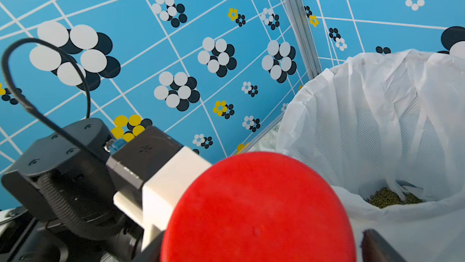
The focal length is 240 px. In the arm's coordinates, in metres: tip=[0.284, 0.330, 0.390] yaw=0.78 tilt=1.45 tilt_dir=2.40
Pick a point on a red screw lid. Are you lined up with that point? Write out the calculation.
Red screw lid: at (257, 243)
Spot straight below the gripper: (262, 243)
Offset right in the image ~ 0.006 m, ignoring height (the point only appears left of the landing spot because of the viewpoint)
Offset up in the image ~ -0.011 m
Image right, in the arm's axes = (cos(yaw), sin(yaw)) = (cos(0.78), sin(0.78)) = (0.711, 0.703)
Image up, in the arm's axes = (-sin(yaw), cos(yaw)) = (-0.703, 0.711)
Move = offset right * image right + offset up * image up = 0.006 * (0.711, 0.703) + (-0.011) * (-0.703, 0.711) = (0.012, -0.004) m
New position = tip + move = (0.284, 0.330) + (0.012, -0.004) = (0.296, 0.326) m
Length of the move = sqrt(0.012**2 + (-0.004)**2) = 0.013 m
Lined up (within 0.02 m)? 0.013 < 0.02, so yes
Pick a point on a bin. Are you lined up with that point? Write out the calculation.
Bin: at (406, 104)
Spot straight below the gripper: (262, 243)
Offset right in the image ~ 0.161 m
Offset up in the image ~ 0.246 m
Image right, in the arm's axes = (cos(yaw), sin(yaw)) = (cos(0.78), sin(0.78)) = (0.711, 0.703)
Image up, in the arm's axes = (-sin(yaw), cos(yaw)) = (-0.703, 0.711)
Move = offset right * image right + offset up * image up = 0.161 * (0.711, 0.703) + 0.246 * (-0.703, 0.711) = (-0.058, 0.288) m
New position = tip + move = (0.284, 0.330) + (-0.058, 0.288) = (0.226, 0.618) m
Length of the move = sqrt((-0.058)**2 + 0.288**2) = 0.294 m
Lined up (within 0.02 m)? 0.294 >= 0.02, so no
